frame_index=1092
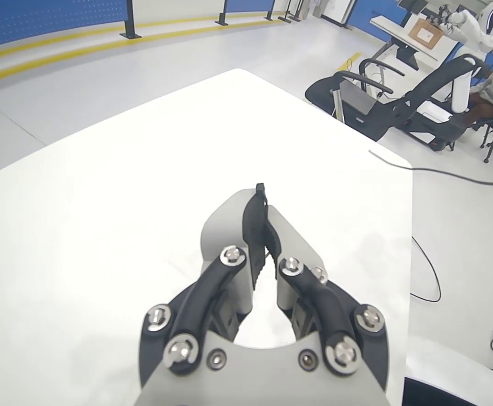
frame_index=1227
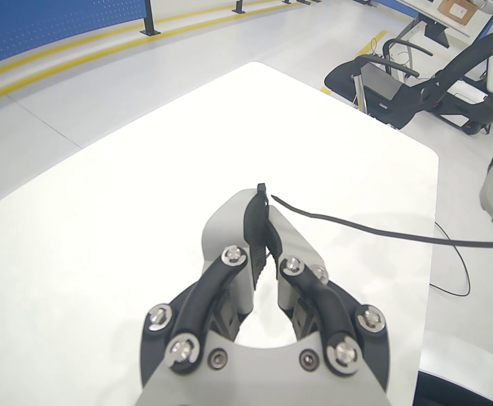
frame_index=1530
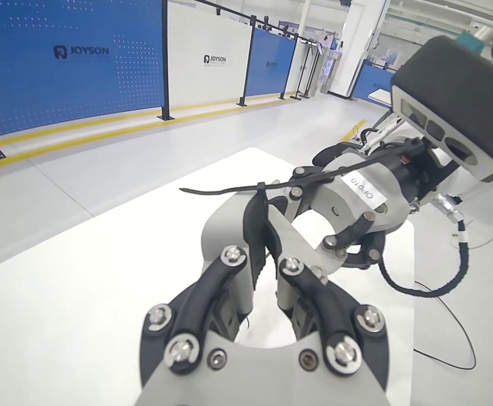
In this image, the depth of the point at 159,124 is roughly 2.38 meters.
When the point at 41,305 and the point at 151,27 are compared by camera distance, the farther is the point at 151,27.
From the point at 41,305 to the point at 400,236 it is 0.73 meters.
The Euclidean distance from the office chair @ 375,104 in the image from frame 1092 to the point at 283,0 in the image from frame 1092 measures 3.76 meters.
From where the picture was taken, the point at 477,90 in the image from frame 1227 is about 1.71 meters away.
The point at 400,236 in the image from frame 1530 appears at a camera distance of 0.54 meters.
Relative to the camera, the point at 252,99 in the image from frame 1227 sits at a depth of 0.54 meters.
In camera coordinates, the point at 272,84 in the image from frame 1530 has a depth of 3.73 meters.
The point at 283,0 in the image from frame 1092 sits 3.50 meters from the camera.
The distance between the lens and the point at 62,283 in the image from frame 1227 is 0.26 meters.
